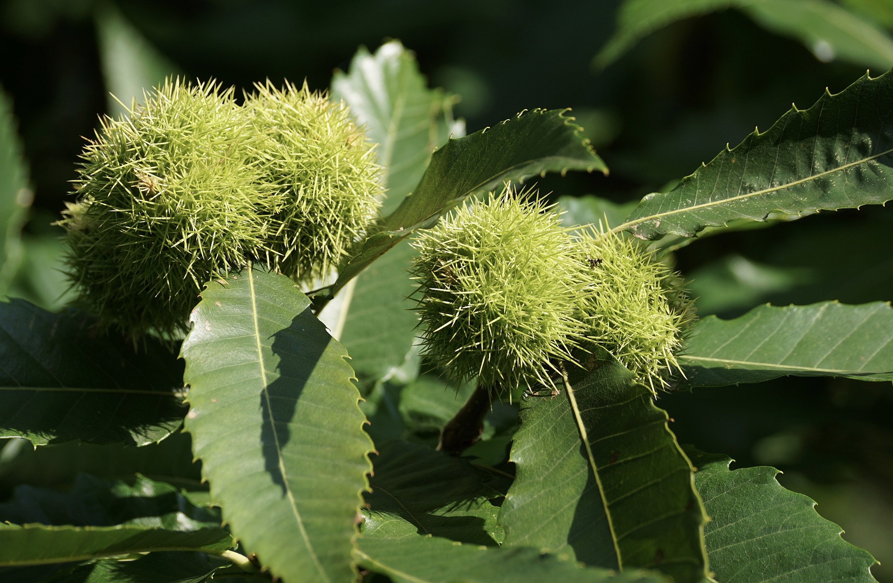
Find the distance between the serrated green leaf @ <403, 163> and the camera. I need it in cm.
around 30.0 cm

